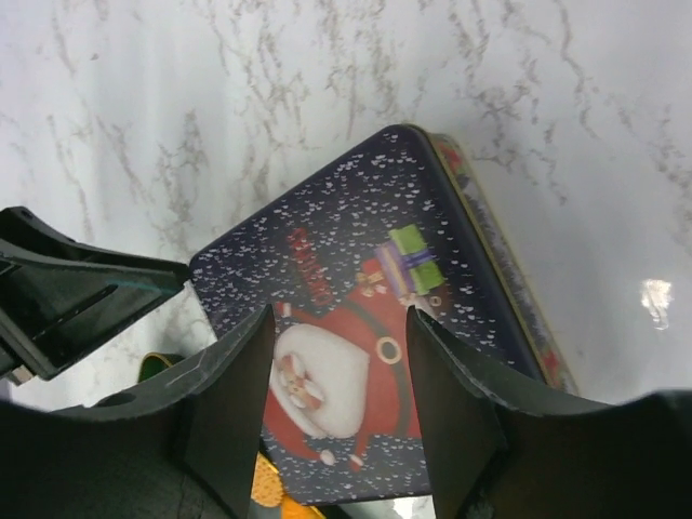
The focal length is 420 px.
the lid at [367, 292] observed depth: 0.201 m.
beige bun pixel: Not visible.
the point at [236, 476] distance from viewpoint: 0.094 m.
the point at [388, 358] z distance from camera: 0.201 m.
